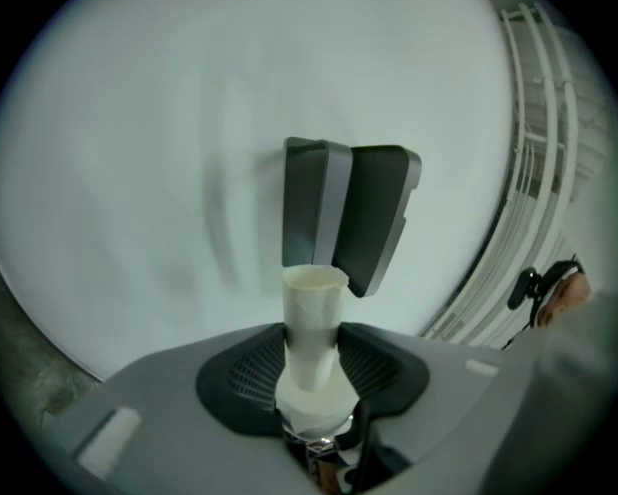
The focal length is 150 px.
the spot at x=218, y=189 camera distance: 13.9 cm
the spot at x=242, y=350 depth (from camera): 6.5 cm
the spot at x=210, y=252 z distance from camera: 16.6 cm
